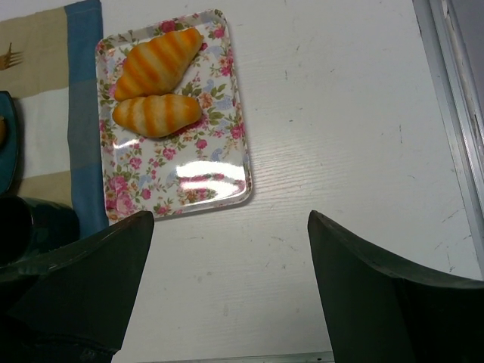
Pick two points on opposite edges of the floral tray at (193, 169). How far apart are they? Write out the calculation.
Real size ≈ 21.5 cm
Edges: (99, 127), (240, 105)
Size in the image = √((240 − 99)² + (127 − 105)²) = 143 px
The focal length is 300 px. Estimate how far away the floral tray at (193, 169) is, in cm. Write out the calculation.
Distance from the camera = focal length × real size / size in the image = 300 × 21.5 / 143 = 45.1 cm
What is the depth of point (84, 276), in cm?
8.4
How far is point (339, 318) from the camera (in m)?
0.107
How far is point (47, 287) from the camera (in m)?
0.068
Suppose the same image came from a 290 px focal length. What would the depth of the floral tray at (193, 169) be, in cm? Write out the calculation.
Distance from the camera = focal length × real size / size in the image = 290 × 21.5 / 143 = 43.6 cm
